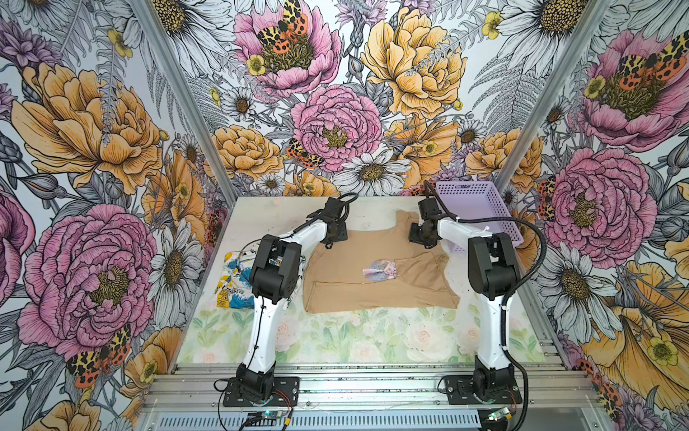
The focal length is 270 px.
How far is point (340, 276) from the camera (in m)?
0.982
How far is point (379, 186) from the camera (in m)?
1.235
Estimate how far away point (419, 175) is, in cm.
118.8
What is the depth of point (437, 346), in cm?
84.0
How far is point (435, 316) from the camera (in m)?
0.897
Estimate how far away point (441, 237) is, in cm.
79.5
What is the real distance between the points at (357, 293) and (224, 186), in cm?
75.0
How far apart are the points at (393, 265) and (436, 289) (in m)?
0.173
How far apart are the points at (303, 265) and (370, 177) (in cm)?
48.0
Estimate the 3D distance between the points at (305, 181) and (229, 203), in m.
0.372
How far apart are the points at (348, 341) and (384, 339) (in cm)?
11.2
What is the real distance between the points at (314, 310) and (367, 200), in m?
0.563
